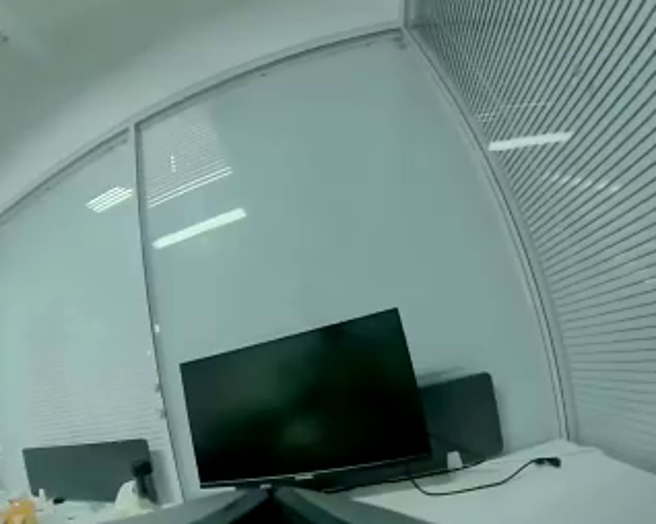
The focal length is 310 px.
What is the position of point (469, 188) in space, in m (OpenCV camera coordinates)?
(0.428, -0.232, 0.954)

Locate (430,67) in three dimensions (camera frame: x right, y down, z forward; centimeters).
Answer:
(37.4, -71.2, 109.4)

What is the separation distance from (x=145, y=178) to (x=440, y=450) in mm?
1363

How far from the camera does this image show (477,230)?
0.91 meters

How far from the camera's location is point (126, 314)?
94.5 centimetres

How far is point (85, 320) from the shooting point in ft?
3.15

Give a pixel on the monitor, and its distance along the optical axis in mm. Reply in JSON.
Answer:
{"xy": [304, 399], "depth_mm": 665}

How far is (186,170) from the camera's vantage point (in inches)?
43.01

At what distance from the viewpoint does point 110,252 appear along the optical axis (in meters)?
1.03

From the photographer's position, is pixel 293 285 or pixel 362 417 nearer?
pixel 362 417

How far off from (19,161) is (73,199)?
0.70 meters

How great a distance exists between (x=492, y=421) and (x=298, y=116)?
1122mm

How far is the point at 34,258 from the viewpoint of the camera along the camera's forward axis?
109.1 centimetres

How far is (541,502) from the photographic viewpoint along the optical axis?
42.9cm

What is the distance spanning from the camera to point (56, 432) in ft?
2.73

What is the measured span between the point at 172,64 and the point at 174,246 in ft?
3.04

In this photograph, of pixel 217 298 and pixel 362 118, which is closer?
pixel 217 298

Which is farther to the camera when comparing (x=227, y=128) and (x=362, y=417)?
(x=227, y=128)
